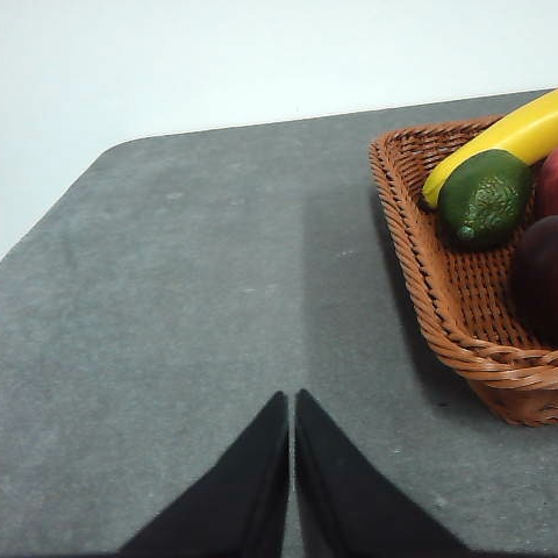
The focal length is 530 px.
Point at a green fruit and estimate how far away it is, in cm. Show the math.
Location: (484, 197)
Opposite edges: (458, 245), (509, 153)
Size in the image = sqrt((509 - 458)^2 + (245 - 153)^2) = 105 px
Physical size: about 7.2 cm
Depth = focal length * physical size / size in the image = 530 * 7.2 / 105 = 36.3 cm
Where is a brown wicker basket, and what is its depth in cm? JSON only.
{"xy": [535, 384], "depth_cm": 20.0}
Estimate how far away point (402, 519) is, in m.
0.073
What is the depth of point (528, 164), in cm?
39.2
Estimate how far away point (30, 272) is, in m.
0.441
